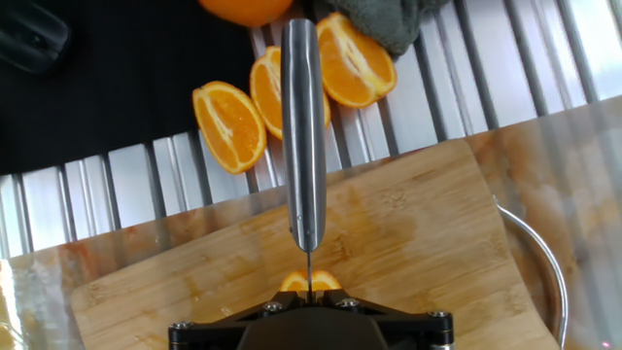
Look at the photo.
If you measured from the camera, would the orange at x=229, y=121 or the knife be closer?
Answer: The knife.
What would the orange at x=229, y=121 measure tip to tip?
Answer: 7.2 cm.
width check, the orange at x=229, y=121 vs 9 cm: is it wider
Answer: No.
How far is the knife at x=301, y=73 to the orange at x=229, y=121?
Answer: 19.5 cm.
